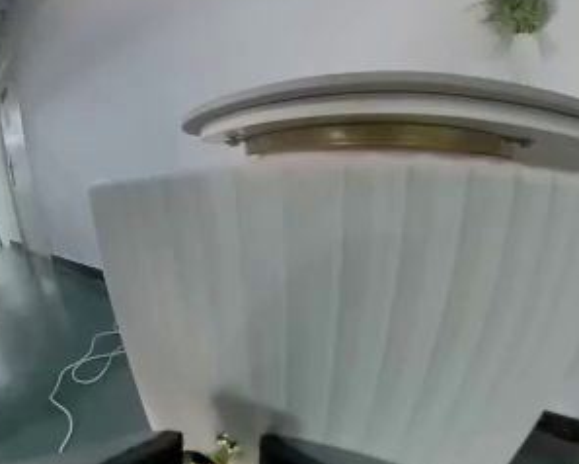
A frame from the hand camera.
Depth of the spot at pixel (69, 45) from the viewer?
137.3 centimeters
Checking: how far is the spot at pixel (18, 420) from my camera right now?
59.6 centimeters
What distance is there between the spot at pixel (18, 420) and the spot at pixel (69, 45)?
199.5 centimeters
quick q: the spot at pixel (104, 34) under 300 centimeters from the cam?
yes
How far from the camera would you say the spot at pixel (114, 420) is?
68.7 centimeters
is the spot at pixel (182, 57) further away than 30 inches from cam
yes
